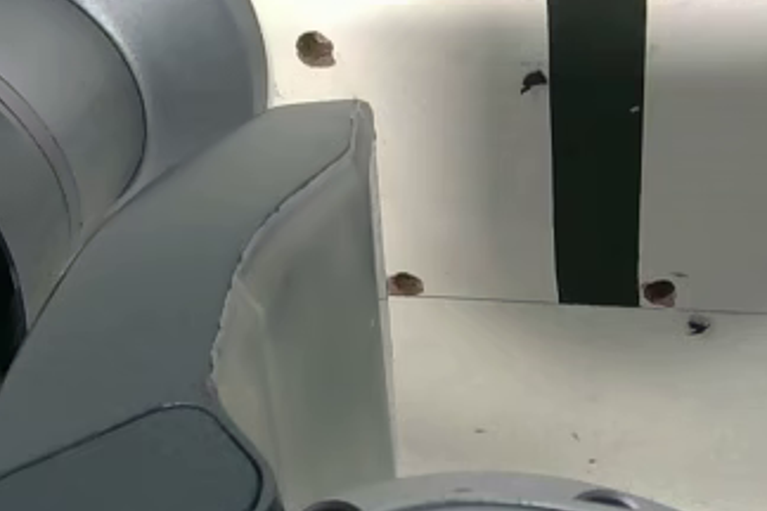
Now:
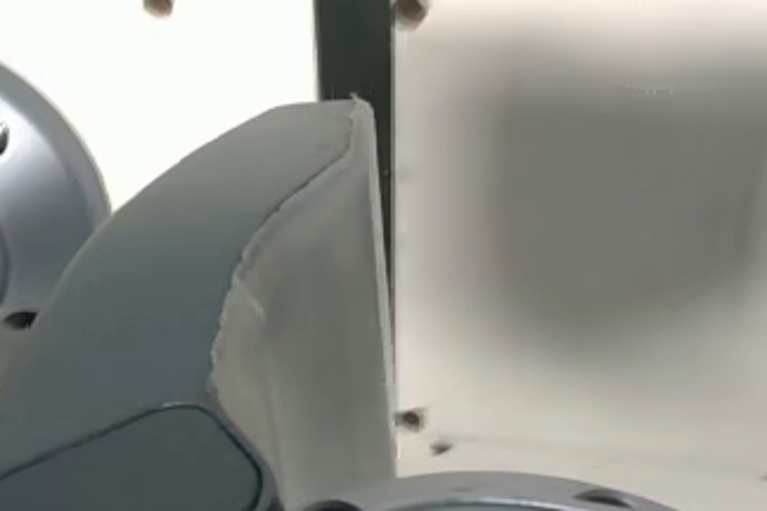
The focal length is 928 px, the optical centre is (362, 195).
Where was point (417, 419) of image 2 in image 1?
[671, 290]
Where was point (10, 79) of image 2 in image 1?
out of view
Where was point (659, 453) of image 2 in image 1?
out of view
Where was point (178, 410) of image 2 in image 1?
on the gripper
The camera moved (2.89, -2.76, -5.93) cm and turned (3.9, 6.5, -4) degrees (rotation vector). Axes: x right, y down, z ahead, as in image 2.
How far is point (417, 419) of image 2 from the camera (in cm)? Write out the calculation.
In image 1: (671, 290)
Lens distortion: small
Without the rotation = (671, 290) rotated by (-3.9, -6.5, 4) degrees = (551, 368)
Disparity in x = 551 - 417 = 134 px
Pixels from centre = 551 - 362 = 189 px
Depth = (focal length · move right - pixels from centre · move ahead) / disparity = (928 · 2.89 - 189 · (-5.93)) / 134 = (2681.92 - (-1120.77)) / 134 = 3802.69 / 134 = 28.4 cm
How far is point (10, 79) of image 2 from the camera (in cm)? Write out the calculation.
In image 1: out of view, so can't triangulate
Estimated depth ≈ 25.1 cm
